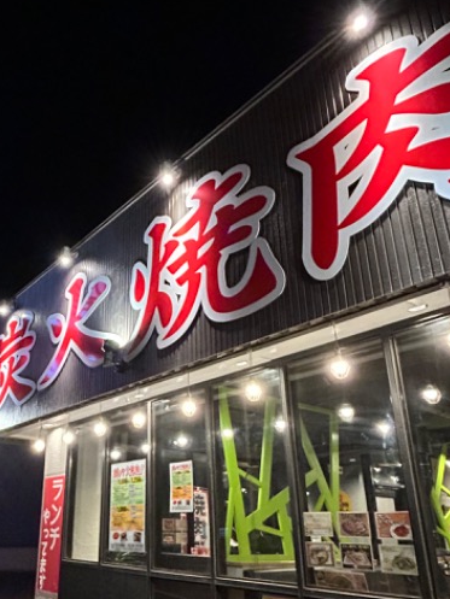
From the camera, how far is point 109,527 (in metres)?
6.96

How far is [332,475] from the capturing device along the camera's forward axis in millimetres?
5487

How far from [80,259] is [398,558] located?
6381 millimetres

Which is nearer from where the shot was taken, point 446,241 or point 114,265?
point 446,241

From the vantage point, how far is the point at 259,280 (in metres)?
5.40

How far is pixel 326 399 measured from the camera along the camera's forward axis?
5820 mm

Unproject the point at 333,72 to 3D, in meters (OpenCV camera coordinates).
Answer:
(1.00, -2.25, 5.55)

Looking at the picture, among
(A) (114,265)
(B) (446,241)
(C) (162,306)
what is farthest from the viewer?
(A) (114,265)

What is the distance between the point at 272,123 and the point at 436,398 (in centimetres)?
349

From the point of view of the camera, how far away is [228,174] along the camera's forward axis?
6.22 metres

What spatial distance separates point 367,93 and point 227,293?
2.28 m

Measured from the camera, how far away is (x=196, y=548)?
583 cm

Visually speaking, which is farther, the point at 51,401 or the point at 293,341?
the point at 51,401

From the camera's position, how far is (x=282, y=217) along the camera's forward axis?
5.48 m

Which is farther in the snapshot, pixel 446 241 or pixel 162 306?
pixel 162 306

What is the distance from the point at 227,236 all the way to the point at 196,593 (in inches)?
163

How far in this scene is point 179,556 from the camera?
5.97 metres

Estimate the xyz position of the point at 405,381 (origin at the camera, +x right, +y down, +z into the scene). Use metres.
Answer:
(1.51, 0.74, 4.73)

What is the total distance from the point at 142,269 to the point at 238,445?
107 inches

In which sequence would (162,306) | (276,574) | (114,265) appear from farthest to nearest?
1. (114,265)
2. (162,306)
3. (276,574)

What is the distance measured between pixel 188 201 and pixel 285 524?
13.2 feet

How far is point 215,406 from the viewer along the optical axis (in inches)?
238

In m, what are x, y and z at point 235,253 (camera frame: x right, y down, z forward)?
(0.06, -0.49, 5.79)
